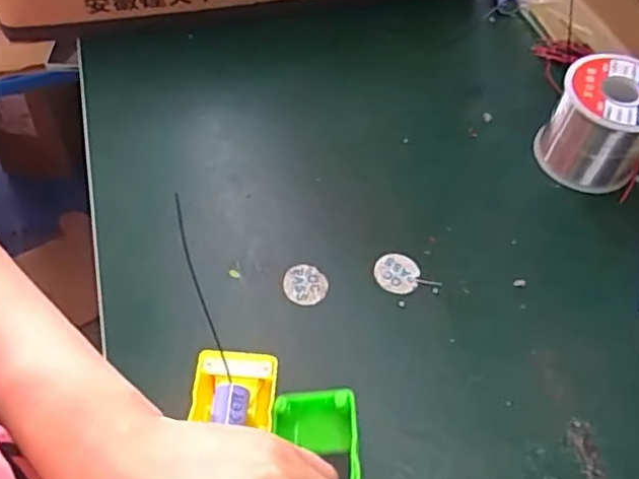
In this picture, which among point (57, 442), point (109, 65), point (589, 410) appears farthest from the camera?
point (109, 65)

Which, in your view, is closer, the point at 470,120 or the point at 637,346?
the point at 637,346

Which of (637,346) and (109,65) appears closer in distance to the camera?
(637,346)

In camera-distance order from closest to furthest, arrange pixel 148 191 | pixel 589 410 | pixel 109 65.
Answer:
pixel 589 410, pixel 148 191, pixel 109 65

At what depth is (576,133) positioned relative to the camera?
42.7 centimetres

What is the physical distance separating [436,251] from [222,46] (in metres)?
0.248

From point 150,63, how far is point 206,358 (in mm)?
270

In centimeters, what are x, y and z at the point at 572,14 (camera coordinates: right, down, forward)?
(20.7, -18.8, 53.8)

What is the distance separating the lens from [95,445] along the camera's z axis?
24.6cm

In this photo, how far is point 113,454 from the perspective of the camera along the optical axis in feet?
0.803

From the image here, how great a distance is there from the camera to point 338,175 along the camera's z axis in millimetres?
446

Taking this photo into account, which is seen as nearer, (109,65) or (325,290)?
(325,290)

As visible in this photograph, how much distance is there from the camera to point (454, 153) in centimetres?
45.8

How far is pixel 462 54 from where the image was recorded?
0.515 metres

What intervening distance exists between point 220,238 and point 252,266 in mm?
30

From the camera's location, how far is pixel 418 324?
390mm

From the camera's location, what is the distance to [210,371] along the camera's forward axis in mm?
353

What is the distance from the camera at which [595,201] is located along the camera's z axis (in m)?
0.442

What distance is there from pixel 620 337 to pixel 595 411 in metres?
0.050

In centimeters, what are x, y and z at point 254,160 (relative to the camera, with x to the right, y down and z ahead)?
(-4.9, -5.8, 46.0)

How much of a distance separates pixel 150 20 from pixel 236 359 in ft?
0.992

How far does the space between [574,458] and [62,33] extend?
0.460m

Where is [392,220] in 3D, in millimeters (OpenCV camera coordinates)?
(45, -14, 425)
